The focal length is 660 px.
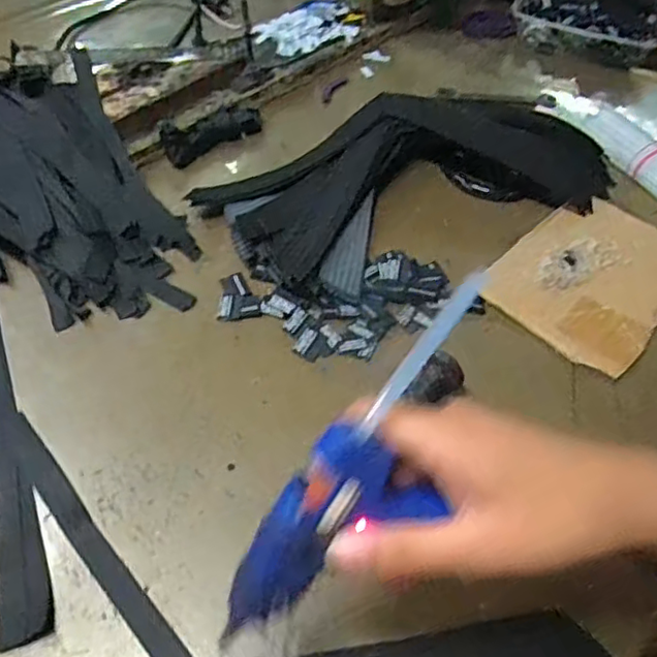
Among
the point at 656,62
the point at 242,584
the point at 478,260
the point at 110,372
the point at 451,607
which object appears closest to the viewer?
the point at 242,584

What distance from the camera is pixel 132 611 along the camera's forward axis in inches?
14.22

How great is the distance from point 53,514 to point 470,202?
1.372 feet

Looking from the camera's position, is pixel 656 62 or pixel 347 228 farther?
pixel 656 62

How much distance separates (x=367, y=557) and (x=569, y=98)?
604 millimetres

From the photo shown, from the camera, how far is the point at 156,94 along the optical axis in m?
0.626

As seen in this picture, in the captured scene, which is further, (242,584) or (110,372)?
(110,372)

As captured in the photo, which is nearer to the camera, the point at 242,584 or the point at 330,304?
the point at 242,584

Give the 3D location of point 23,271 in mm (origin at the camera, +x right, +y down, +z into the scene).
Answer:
(-240, -45, 517)

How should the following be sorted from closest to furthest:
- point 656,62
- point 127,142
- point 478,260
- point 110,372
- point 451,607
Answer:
point 451,607 < point 110,372 < point 478,260 < point 127,142 < point 656,62

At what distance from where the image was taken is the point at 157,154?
60.6 cm

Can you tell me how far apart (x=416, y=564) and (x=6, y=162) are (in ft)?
1.482

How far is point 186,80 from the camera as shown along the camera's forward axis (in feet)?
2.122

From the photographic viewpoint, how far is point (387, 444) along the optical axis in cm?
26.6

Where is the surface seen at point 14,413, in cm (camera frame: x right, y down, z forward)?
(-20.8, 5.6, 43.6)

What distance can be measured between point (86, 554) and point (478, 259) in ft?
1.161

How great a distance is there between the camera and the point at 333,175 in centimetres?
55.6

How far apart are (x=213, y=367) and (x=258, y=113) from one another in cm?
30.6

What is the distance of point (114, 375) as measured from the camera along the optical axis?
0.463 m

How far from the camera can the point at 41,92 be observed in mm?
595

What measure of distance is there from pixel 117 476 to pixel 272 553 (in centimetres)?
16.8

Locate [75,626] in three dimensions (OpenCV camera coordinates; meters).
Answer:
(-0.136, 0.161, 0.355)

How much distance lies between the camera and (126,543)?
0.385m
